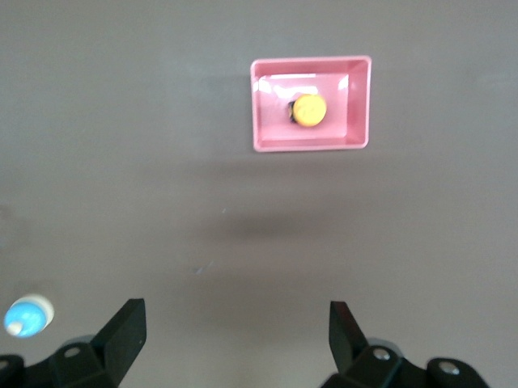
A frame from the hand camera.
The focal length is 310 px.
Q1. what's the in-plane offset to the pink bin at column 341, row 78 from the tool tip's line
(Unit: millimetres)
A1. Right by 128 mm, then up by 192 mm

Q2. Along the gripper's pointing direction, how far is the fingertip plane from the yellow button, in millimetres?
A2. Approximately 228 mm

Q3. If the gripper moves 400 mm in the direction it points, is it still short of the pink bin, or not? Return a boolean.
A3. False

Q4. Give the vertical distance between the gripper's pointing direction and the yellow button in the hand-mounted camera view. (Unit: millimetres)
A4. Up by 137 mm

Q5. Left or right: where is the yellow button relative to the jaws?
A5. Right

